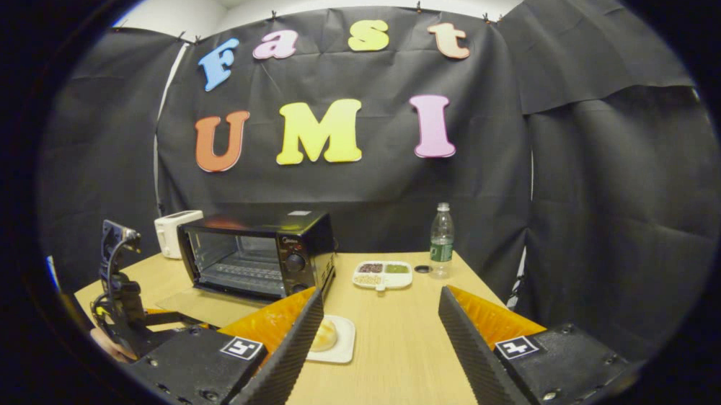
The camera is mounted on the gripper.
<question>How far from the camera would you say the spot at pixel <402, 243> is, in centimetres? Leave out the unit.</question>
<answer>89.4</answer>
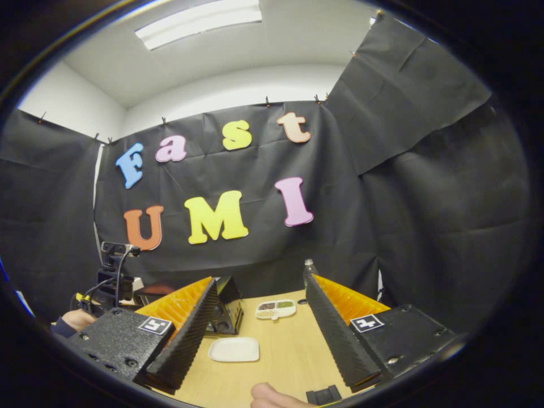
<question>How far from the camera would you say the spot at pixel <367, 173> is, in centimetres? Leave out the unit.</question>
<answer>92.6</answer>
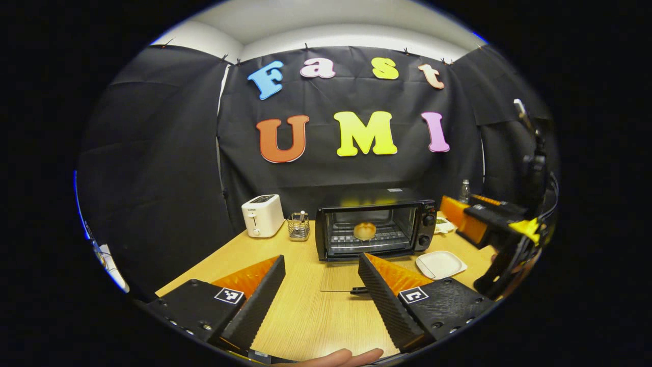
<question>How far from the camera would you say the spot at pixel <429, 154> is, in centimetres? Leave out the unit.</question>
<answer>75.9</answer>
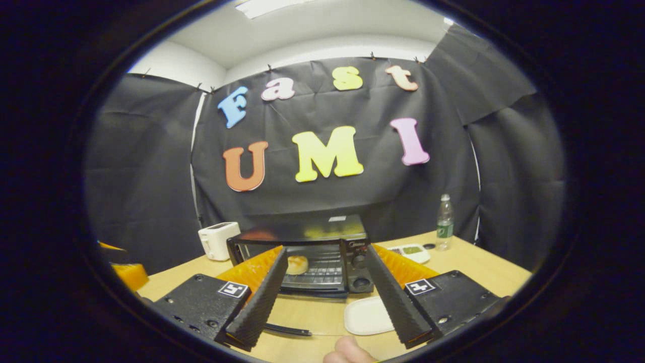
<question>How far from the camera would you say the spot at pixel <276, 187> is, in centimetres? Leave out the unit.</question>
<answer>83.6</answer>
